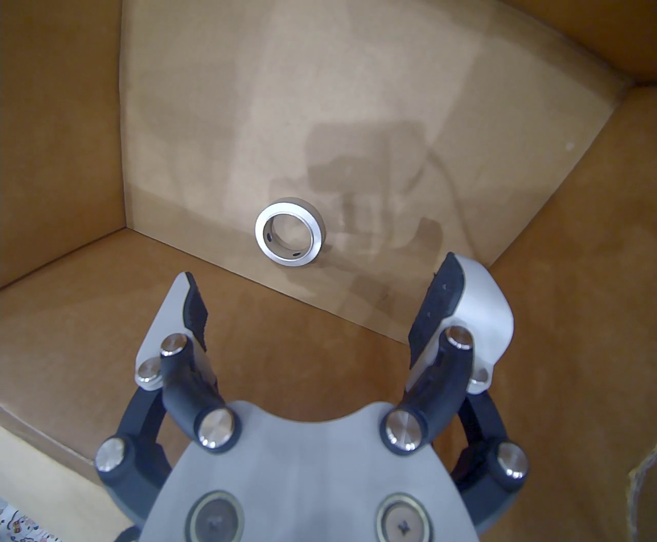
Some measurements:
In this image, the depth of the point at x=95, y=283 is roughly 0.169 metres.
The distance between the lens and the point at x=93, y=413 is 0.113 metres.
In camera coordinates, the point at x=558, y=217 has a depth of 0.127 metres.
